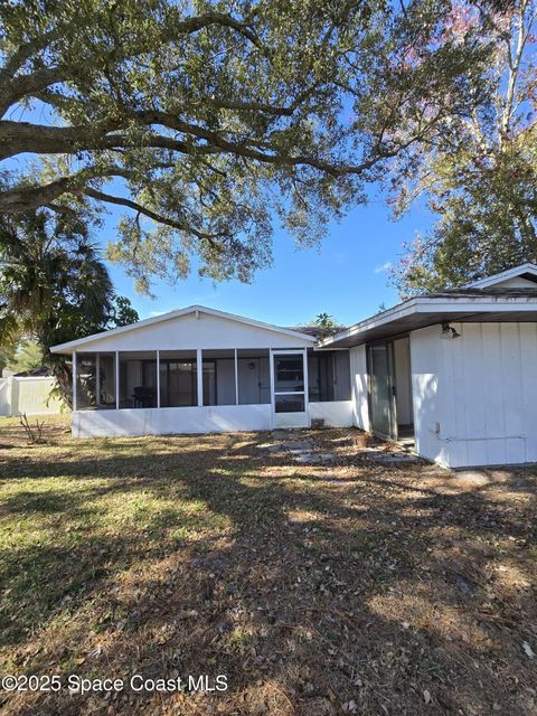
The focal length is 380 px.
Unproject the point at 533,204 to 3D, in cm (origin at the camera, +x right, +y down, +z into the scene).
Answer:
(781, -454, 1121)

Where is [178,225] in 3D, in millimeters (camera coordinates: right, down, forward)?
(-2400, -3532, 10125)

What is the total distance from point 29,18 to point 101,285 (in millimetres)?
8172

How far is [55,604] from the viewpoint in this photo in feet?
9.52

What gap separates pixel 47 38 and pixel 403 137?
6.74m

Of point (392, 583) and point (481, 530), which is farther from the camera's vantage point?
point (481, 530)

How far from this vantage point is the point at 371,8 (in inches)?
220

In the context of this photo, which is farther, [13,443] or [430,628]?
[13,443]

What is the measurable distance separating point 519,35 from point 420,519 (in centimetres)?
1719

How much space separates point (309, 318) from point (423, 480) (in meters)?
33.3

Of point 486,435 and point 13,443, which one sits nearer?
point 486,435

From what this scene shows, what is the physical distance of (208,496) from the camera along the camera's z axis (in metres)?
5.29

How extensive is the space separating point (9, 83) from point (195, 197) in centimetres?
549

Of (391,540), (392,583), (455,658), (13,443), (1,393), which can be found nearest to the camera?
(455,658)

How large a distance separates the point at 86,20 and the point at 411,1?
4818mm

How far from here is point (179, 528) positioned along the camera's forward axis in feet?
13.7

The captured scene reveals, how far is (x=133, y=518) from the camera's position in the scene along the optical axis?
453cm

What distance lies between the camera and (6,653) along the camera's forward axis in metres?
2.43

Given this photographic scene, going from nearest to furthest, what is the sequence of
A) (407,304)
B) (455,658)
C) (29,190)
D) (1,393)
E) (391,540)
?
1. (455,658)
2. (391,540)
3. (407,304)
4. (29,190)
5. (1,393)

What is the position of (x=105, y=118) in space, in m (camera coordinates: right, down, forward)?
(-2.49, -3.67, 5.80)

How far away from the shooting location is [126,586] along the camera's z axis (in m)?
3.09

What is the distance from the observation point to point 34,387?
696 inches

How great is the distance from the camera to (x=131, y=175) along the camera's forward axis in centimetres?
717
